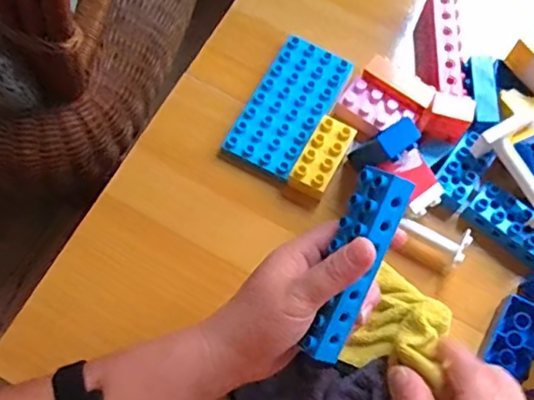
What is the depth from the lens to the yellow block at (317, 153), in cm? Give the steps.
Edges: (343, 122), (299, 196)
Actual span across the view ≈ 7.1 cm
Apparent span = sqrt((343 - 299)^2 + (196 - 122)^2) = 86 px
Focal length ≈ 580 px
Depth = focal length * actual span / apparent span = 580 * 7.1 / 86 = 47.9 cm
